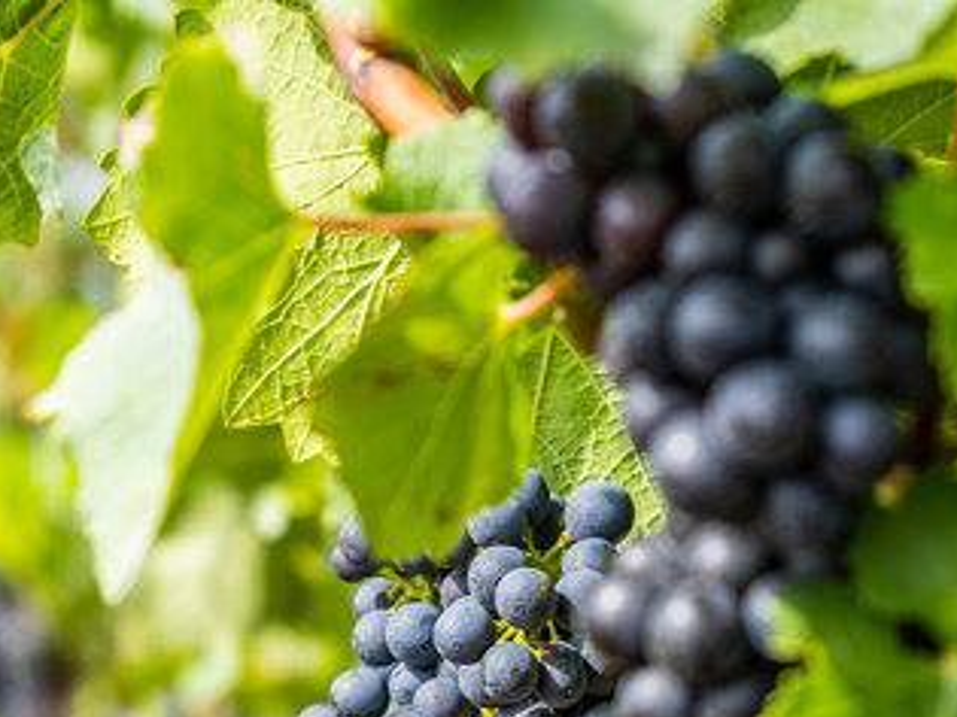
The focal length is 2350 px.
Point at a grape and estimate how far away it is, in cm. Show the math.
Position in the image: (542, 202)
Edge pixels: (499, 150), (581, 247)
Span in pixels = sqrt((581 - 499)^2 + (247 - 150)^2) = 127 px
Real span ≈ 1.7 cm
Depth = focal length * real span / span in pixels = 2350 * 1.7 / 127 = 31.5 cm
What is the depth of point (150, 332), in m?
0.35
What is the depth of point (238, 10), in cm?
45.0
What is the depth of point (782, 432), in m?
0.30
